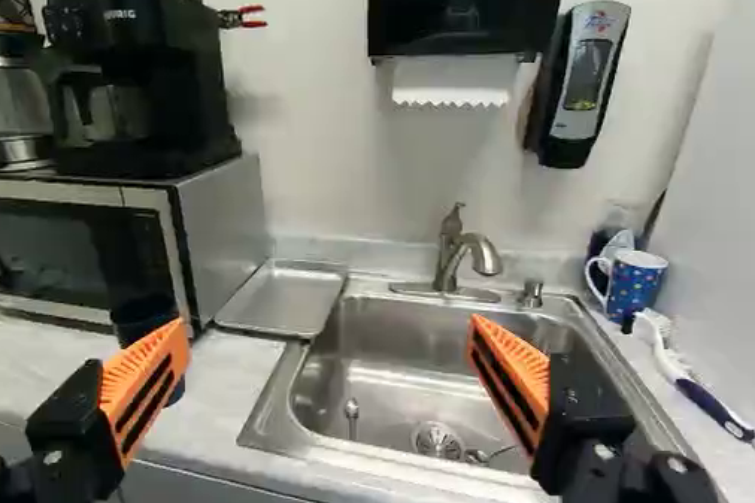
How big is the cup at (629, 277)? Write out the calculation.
Physical span ≈ 12.0 cm
Edge pixels: (616, 253), (646, 307)
Span in pixels = √((646 - 616)² + (307 - 253)²) = 62 px
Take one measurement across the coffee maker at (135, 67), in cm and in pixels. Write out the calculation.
Physical span ≈ 29.6 cm
Edge pixels: (55, 75), (221, 60)
Span in pixels = √((221 - 55)² + (75 - 60)²) = 167 px
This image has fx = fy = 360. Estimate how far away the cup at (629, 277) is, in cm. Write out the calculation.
Depth = focal length · physical span / span in pixels = 360 · 12.0 / 62 = 69.7 cm
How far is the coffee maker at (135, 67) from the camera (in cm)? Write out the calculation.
Depth = focal length · physical span / span in pixels = 360 · 29.6 / 167 = 63.8 cm
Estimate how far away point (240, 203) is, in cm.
82.4
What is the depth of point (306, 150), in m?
0.926
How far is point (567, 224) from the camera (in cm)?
85.5
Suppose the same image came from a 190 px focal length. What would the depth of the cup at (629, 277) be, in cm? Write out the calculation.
Depth = focal length · physical span / span in pixels = 190 · 12.0 / 62 = 36.8 cm
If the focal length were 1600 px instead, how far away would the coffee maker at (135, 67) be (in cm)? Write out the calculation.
Depth = focal length · physical span / span in pixels = 1600 · 29.6 / 167 = 283.6 cm
